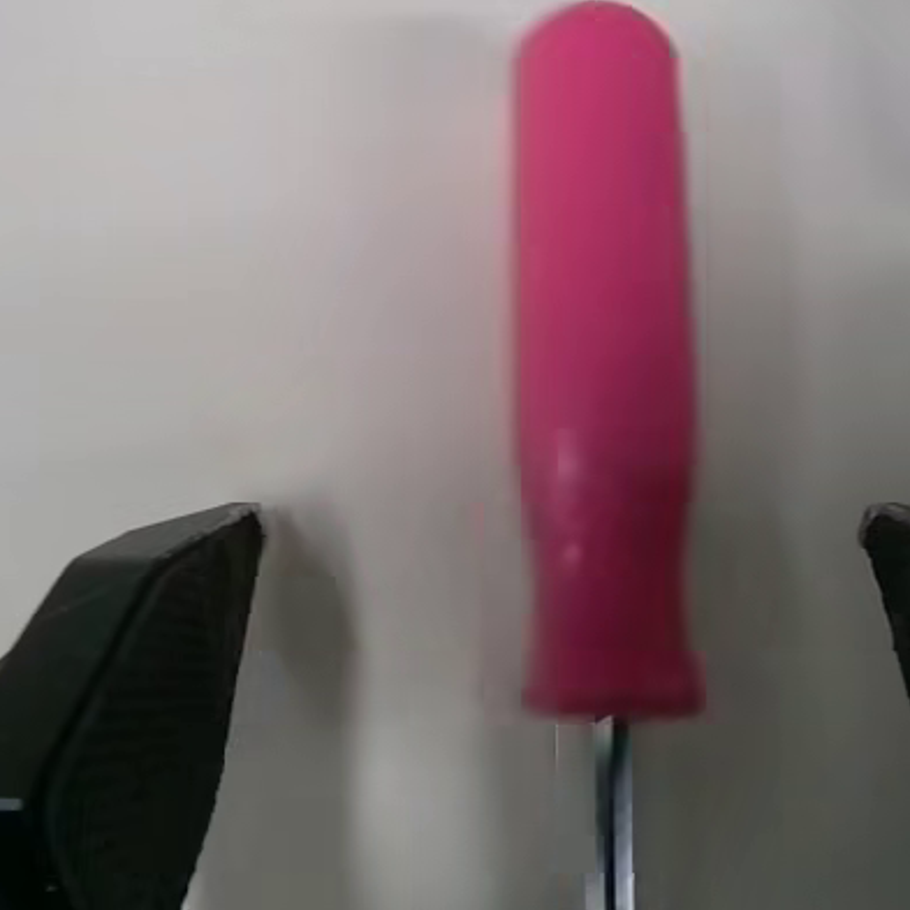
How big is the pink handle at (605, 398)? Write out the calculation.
Actual size ~ 8.3 cm
Opposite edges: (594, 3), (615, 713)
Apparent size = sqrt((615 - 594)**2 + (713 - 3)**2) = 710 px
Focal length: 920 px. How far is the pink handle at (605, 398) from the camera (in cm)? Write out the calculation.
Distance from the camera = focal length * actual size / apparent size = 920 * 8.3 / 710 = 10.8 cm
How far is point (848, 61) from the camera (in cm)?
13.1
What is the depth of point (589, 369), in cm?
10.0
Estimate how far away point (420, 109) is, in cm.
12.2
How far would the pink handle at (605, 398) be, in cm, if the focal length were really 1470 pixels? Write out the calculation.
Distance from the camera = focal length * actual size / apparent size = 1470 * 8.3 / 710 = 17.2 cm
